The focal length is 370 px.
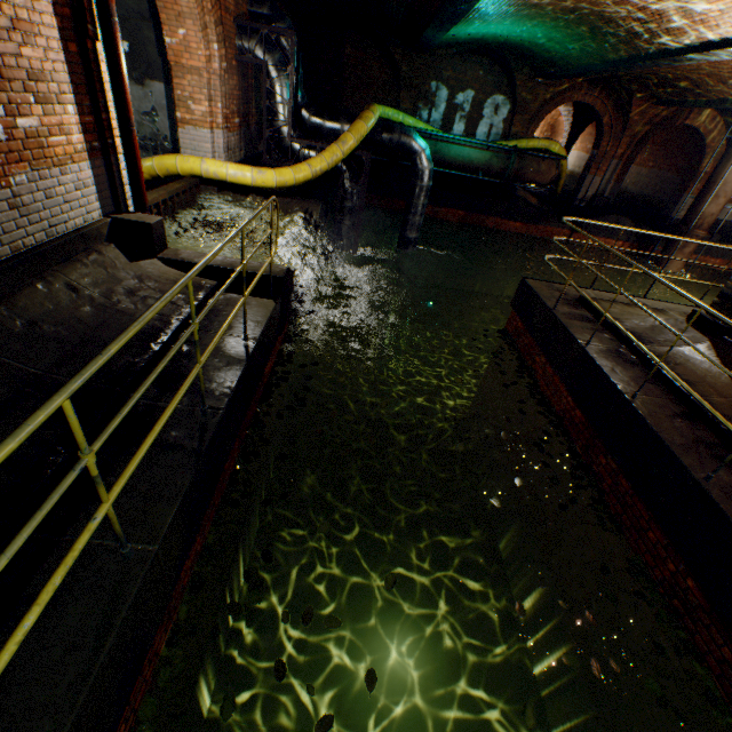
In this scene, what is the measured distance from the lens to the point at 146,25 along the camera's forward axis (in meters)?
7.16

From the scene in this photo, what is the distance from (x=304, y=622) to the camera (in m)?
3.14

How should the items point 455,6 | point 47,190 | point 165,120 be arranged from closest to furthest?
1. point 47,190
2. point 455,6
3. point 165,120

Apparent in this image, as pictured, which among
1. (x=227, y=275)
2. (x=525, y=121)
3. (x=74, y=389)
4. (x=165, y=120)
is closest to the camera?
(x=74, y=389)

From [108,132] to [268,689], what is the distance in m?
7.86

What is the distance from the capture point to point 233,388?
3.59 meters

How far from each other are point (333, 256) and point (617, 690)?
10.4 meters

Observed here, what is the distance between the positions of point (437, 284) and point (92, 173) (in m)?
15.6

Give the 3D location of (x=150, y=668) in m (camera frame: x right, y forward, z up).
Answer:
(-1.56, 2.65, -2.19)

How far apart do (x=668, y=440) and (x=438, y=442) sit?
20.6ft

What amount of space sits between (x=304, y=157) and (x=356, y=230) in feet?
7.35

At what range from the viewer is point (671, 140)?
63.6ft

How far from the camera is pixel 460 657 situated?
6180mm

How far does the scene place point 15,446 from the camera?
1268 mm

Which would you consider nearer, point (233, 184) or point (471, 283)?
point (233, 184)

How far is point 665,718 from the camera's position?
12.0 ft

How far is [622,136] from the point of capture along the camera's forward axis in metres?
16.2

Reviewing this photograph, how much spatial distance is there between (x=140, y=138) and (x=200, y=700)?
34.5 feet

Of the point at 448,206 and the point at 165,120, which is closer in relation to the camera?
the point at 165,120

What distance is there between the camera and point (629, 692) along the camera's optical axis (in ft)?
13.4

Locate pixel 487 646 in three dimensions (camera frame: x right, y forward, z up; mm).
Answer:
(2072, 6227, -4777)

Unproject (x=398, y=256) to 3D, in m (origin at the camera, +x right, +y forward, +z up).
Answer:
(1.08, 12.14, 3.62)

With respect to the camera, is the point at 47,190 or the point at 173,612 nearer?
the point at 173,612
